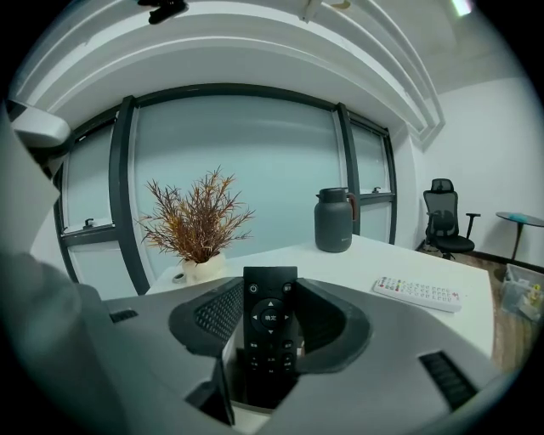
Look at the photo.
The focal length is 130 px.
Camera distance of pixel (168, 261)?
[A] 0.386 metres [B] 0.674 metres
B
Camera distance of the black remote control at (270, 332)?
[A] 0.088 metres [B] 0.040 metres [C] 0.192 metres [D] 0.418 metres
A
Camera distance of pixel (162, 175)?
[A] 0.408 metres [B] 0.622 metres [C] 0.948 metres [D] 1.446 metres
B
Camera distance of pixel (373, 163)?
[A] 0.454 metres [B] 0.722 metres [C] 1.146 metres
C
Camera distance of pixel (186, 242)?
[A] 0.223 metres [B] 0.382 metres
A
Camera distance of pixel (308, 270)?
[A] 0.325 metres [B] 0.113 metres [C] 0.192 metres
A
